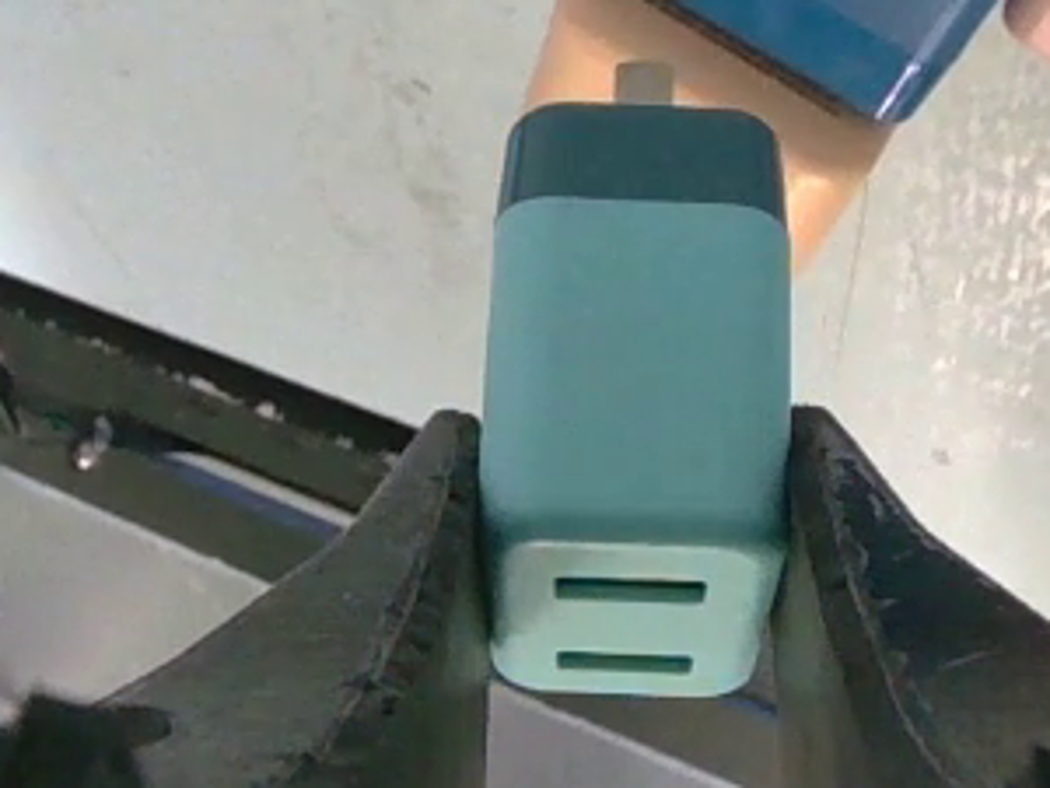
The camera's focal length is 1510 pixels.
<question>Would the tan cube @ (607, 26) lead if the tan cube @ (607, 26) and the teal plug got reeled in toward the camera together?</question>
<answer>no</answer>
<question>To make 'the tan cube @ (607, 26) is ___ the camera than the teal plug' true, which would you put in the blank, farther from or closer to?</question>
<answer>farther from</answer>
